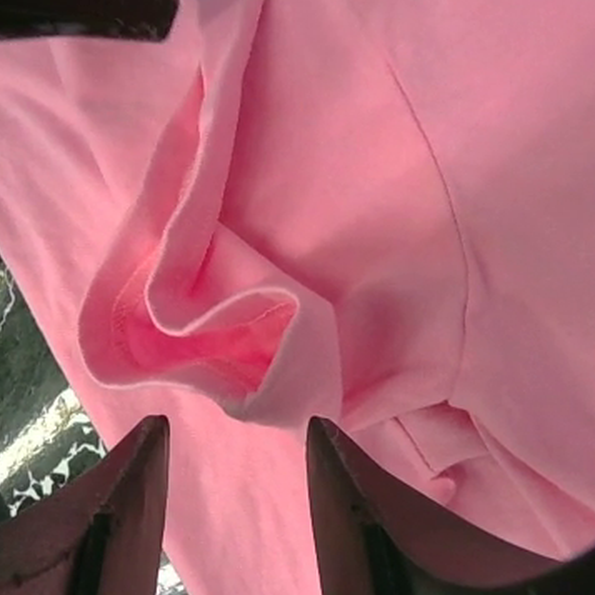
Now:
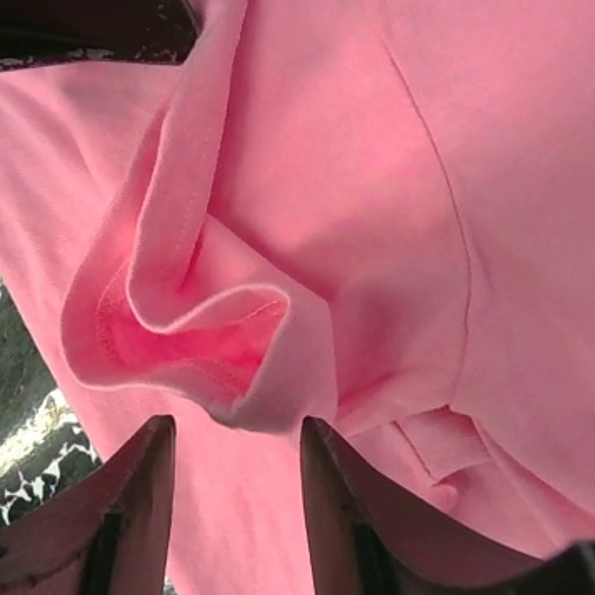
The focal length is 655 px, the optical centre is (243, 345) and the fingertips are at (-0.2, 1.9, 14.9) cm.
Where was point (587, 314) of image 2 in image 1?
[576, 315]
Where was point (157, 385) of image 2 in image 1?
[172, 383]
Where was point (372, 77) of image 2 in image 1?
[377, 94]
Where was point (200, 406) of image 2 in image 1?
[213, 402]
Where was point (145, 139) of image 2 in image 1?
[157, 150]
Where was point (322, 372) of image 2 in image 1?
[328, 370]
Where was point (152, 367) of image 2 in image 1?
[166, 367]
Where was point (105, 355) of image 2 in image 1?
[120, 356]
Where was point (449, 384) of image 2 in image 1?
[448, 380]
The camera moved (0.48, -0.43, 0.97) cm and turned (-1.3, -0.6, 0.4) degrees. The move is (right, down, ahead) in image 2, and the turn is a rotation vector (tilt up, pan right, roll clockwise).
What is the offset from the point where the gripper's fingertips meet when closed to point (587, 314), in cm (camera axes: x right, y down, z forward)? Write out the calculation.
In image 1: (576, 315)
Lens distortion: small
With the camera's turn undone = (576, 315) rotated by (1.3, 0.6, -0.4) degrees = (585, 298)
Disparity in y = 298 − 314 = -16 px
Pixels from centre = 298 − 345 = -47 px
Depth = (focal length × move down − pixels from centre × move ahead) / disparity = (655 × (-0.43) − (-47) × 0.97) / (-16) = (-281.65 − (-45.59)) / (-16) = -236.06 / (-16) = 14.8 cm
Right of the camera = (x − centre x) × depth / focal length = (587 − 243) × 14.8 / 655 = 7.8 cm
Down from the camera = (y − centre y) × depth / focal length = (314 − 345) × 14.8 / 655 = -0.7 cm
Offset = (right, down, depth) − fingertips = (7.8, -0.7, 14.8) − (-0.2, 1.9, 14.9) = (8.0, -2.6, -0.1) cm
Is that point where the fingertips would close? no
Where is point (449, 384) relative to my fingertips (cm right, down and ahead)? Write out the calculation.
In image 1: (448, 380)
Lens distortion: small
With the camera's turn undone = (448, 380) rotated by (1.3, 0.6, -0.4) degrees = (456, 364)
Disparity in y = 364 − 384 = -20 px
Pixels from centre = 364 − 345 = 19 px
Depth = (focal length × move down − pixels from centre × move ahead) / disparity = (655 × (-0.43) − 19 × 0.97) / (-20) = (-281.65 − 18.43) / (-20) = -300.08 / (-20) = 15.0 cm
Right of the camera = (x − centre x) × depth / focal length = (449 − 243) × 15.0 / 655 = 4.7 cm
Down from the camera = (y − centre y) × depth / focal length = (384 − 345) × 15.0 / 655 = 0.9 cm
Offset = (right, down, depth) − fingertips = (4.7, 0.9, 15.0) − (-0.2, 1.9, 14.9) = (4.9, -1.0, 0.1) cm
Is that point where the fingertips would close? maybe
